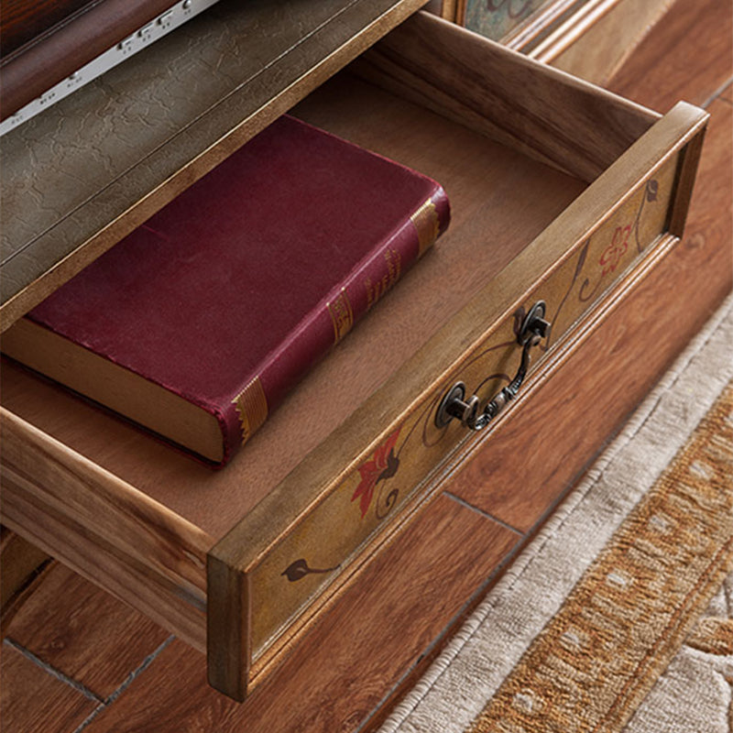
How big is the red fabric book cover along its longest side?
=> roughly 23.5 cm
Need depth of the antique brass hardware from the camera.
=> roughly 99.5 cm
